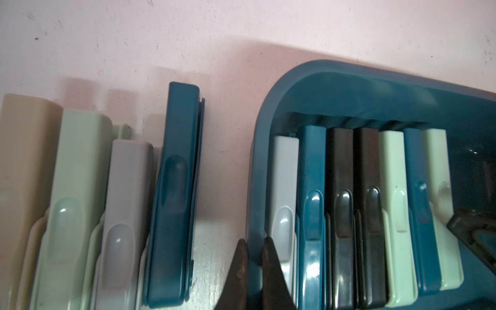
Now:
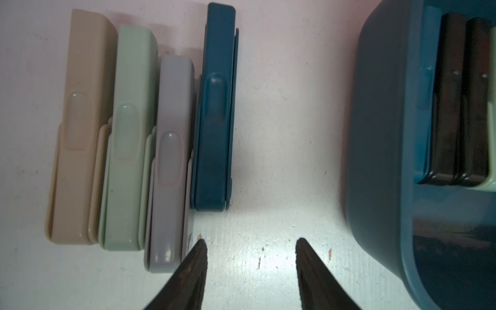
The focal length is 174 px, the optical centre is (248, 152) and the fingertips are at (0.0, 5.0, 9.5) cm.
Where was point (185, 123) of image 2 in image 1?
[137, 213]
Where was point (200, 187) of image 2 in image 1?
[154, 282]
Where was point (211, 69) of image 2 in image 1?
[171, 149]
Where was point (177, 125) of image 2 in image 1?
[128, 217]
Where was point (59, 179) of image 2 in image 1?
out of view
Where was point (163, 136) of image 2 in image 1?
[111, 230]
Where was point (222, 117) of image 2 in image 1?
[181, 202]
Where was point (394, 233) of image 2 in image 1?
out of view
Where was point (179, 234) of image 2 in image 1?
out of view
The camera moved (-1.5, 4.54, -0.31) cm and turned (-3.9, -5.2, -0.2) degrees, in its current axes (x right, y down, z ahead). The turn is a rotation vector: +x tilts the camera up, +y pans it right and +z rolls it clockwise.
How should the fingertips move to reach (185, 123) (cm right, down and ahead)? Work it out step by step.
In image 1: (137, 213)
Lens distortion: small
Corrected for the turn = (137, 213) rotated by (3.9, 5.2, 0.2) degrees = (160, 197)
Parallax in y = 197 − 123 = 74 px
Pixels from centre = 197 − 152 = 45 px
Depth = (focal length × move down − pixels from centre × move ahead) / parallax = (174 × 4.54 − 45 × (-0.31)) / 74 = (789.96 − (-13.95)) / 74 = 803.91 / 74 = 10.9 cm
Right of the camera = (x − centre x) × depth / focal length = (185 − 248) × 10.9 / 174 = -3.9 cm
Down from the camera = (y − centre y) × depth / focal length = (123 − 152) × 10.9 / 174 = -1.8 cm
Offset = (right, down, depth) − fingertips = (-3.9, -1.8, 10.9) − (0.0, 5.0, 9.5) = (-3.9, -6.8, 1.4) cm
Between the fingers? no
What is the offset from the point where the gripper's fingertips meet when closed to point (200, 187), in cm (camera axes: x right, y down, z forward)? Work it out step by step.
In image 1: (154, 282)
Lens distortion: small
Corrected for the turn = (154, 282) rotated by (3.9, 5.2, 0.2) degrees = (177, 259)
Parallax in y = 259 − 187 = 72 px
Pixels from centre = 259 − 152 = 107 px
Depth = (focal length × move down − pixels from centre × move ahead) / parallax = (174 × 4.54 − 107 × (-0.31)) / 72 = (789.96 − (-33.17)) / 72 = 823.13 / 72 = 11.4 cm
Right of the camera ≈ -3.1 cm
Down from the camera ≈ 2.1 cm
Offset = (right, down, depth) − fingertips = (-3.1, 2.1, 11.4) − (0.0, 5.0, 9.5) = (-3.1, -2.9, 1.9) cm
Between the fingers? no
